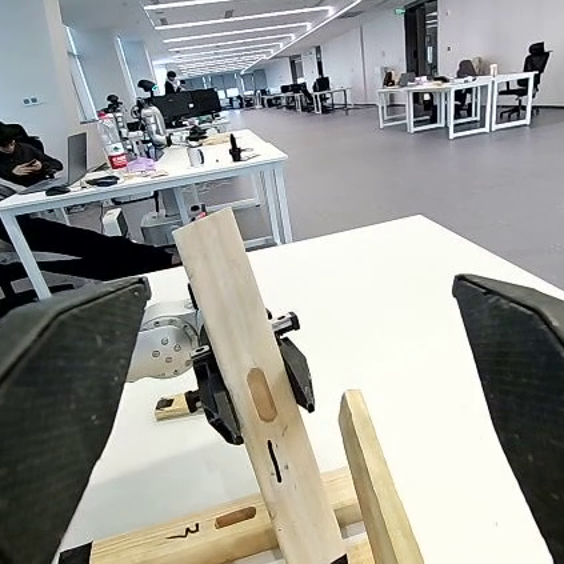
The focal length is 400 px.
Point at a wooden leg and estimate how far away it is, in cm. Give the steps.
Position in the image: (211, 244)
Endpoints: (233, 403), (290, 384)
Size in the image = sqrt((290 - 233)^2 + (403 - 384)^2) = 60 px
Actual size: about 3.7 cm
Depth = focal length * actual size / size in the image = 400 * 3.7 / 60 = 24.7 cm
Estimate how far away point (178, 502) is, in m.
0.361
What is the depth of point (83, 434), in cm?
7.3
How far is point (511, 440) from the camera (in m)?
0.075
